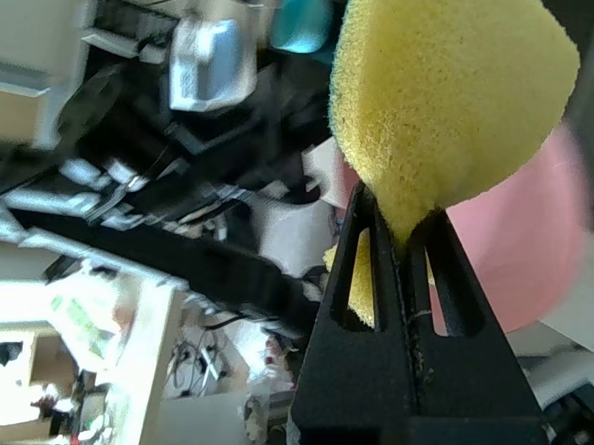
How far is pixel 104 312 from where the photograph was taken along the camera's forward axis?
1.668 m

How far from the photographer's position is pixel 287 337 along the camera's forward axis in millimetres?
745

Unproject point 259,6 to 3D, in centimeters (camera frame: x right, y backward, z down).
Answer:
(-8.2, -105.5, -48.3)

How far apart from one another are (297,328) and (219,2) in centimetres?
93.1

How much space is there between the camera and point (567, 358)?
41.00 inches

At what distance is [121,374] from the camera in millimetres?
1711

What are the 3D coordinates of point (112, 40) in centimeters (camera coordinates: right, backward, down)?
(-46.0, -123.4, -46.0)

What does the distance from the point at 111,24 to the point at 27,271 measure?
2.501 meters

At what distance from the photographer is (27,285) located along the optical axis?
3192mm

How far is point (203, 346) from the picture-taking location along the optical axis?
10.892ft

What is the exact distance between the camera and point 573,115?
0.637 m

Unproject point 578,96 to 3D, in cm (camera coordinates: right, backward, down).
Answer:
(40.2, -62.9, -18.0)

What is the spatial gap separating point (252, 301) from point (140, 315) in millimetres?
1060

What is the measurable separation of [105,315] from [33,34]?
2.998ft

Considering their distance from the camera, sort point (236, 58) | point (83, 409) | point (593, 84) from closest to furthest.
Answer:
point (593, 84)
point (236, 58)
point (83, 409)

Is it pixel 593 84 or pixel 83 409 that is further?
pixel 83 409

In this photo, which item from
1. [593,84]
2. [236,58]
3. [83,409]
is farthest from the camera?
[83,409]

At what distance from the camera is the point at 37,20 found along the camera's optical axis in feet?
4.937

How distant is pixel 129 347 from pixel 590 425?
1.384 metres

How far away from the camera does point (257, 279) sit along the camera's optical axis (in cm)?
66.0

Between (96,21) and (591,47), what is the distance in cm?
110.5

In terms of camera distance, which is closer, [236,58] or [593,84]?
[593,84]
